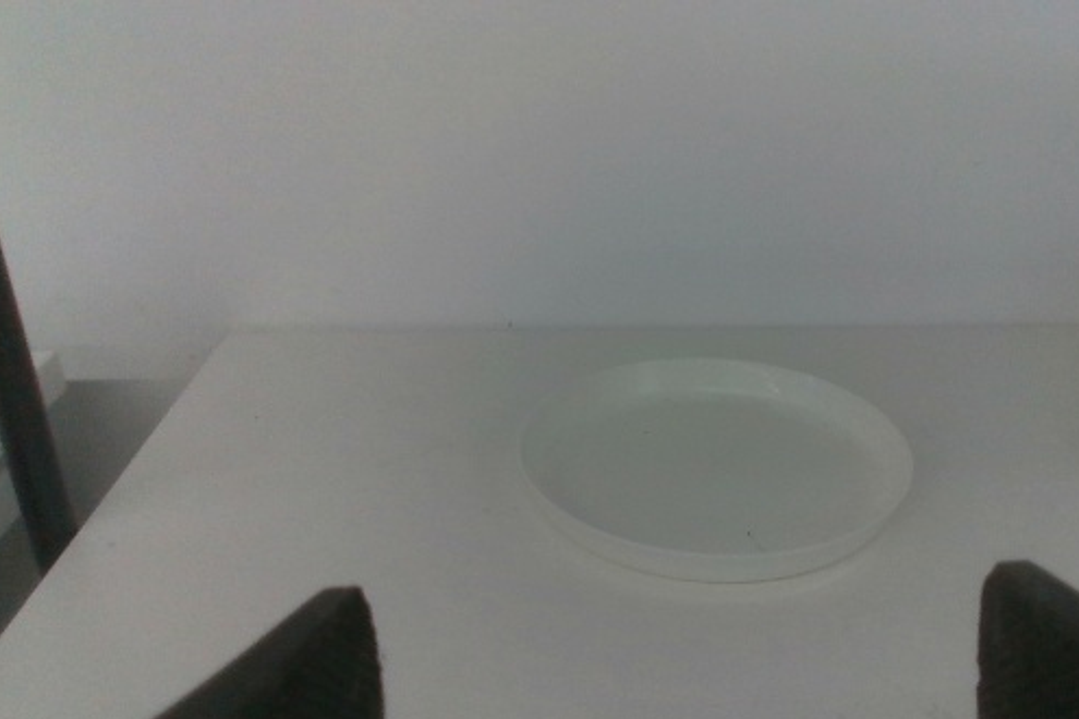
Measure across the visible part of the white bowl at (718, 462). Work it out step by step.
True span ≈ 18.2 cm
Edges: (524, 470), (912, 470)
Apparent span = 912 − 524 = 388 px
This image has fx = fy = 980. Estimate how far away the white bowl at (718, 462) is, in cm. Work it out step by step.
Depth = focal length × true span ÷ apparent span = 980 × 18.2 ÷ 388 = 46.0 cm
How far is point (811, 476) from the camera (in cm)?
47.7
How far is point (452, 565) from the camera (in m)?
0.415
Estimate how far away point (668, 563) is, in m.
0.399
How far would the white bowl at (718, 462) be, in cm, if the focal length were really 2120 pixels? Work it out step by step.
Depth = focal length × true span ÷ apparent span = 2120 × 18.2 ÷ 388 = 99.4 cm
